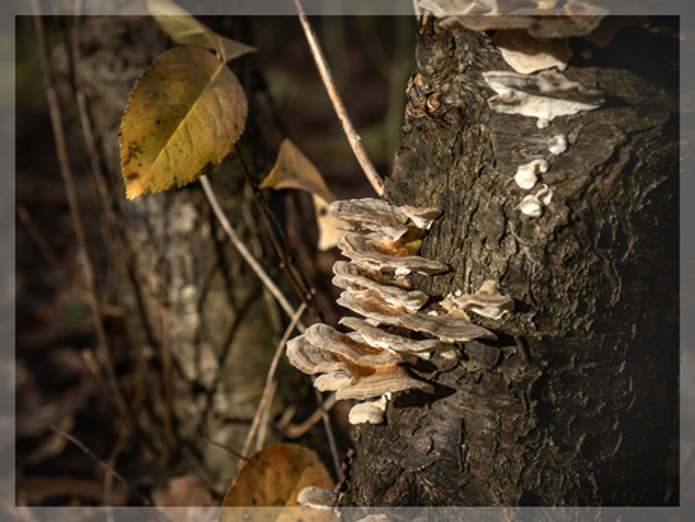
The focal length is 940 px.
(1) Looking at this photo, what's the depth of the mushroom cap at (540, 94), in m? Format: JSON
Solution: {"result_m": 0.32}
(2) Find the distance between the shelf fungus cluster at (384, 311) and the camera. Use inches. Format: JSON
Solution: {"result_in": 14}
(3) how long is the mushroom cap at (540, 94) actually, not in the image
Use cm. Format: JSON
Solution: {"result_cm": 4}
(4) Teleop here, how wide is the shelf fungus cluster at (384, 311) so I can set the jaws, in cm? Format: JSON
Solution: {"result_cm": 8}
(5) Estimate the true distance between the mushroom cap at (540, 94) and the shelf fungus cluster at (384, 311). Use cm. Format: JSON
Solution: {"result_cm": 10}
